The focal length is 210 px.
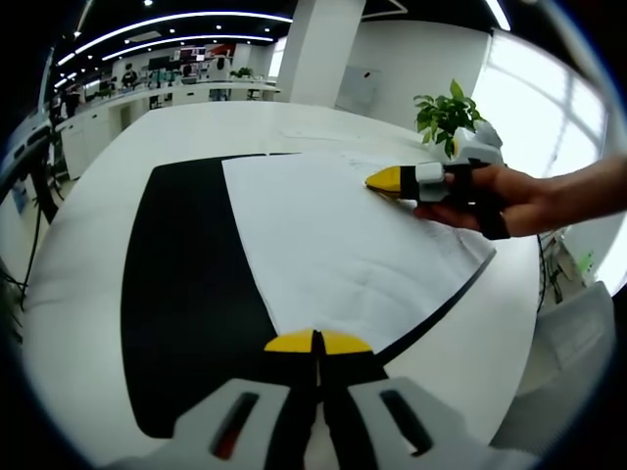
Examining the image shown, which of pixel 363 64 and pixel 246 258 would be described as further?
pixel 363 64

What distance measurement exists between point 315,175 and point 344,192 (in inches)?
1.96

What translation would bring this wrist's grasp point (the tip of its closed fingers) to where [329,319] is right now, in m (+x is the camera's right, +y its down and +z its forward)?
(0.006, -0.001, 0.016)

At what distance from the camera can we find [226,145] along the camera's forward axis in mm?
319

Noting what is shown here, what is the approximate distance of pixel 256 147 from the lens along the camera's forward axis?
33.0 centimetres

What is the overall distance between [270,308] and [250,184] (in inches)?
6.26

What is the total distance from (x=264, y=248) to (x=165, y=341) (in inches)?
4.24

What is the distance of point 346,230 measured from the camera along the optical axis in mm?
204

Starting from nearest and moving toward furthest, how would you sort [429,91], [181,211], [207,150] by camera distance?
[181,211], [207,150], [429,91]

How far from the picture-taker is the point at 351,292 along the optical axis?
0.151 meters

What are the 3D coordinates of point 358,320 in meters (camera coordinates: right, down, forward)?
(0.029, 0.060, 0.134)

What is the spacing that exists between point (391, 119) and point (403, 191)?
117.42 inches

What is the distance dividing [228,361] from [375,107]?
134.38 inches

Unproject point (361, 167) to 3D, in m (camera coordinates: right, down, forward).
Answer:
(0.078, -0.114, 0.332)

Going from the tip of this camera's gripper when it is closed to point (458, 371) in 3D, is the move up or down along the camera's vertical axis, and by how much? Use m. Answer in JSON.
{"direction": "down", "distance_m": 0.055}

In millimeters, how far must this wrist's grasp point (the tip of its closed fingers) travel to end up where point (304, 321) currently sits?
16

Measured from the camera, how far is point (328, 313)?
0.441ft

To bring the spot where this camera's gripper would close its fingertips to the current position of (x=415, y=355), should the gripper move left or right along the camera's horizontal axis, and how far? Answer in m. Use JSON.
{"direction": "right", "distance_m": 0.071}

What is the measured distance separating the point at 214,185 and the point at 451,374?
12.08 inches

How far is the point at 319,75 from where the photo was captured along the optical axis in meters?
2.202

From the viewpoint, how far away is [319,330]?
12.4 cm

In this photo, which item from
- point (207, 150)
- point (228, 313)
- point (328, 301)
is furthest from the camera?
point (207, 150)

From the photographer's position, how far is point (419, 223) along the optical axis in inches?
9.53

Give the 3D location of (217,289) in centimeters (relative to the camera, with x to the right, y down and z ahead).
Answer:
(-7.0, 3.8, 13.1)

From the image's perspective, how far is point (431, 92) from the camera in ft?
6.136

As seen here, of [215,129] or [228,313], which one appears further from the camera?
[215,129]

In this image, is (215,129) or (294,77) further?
(294,77)
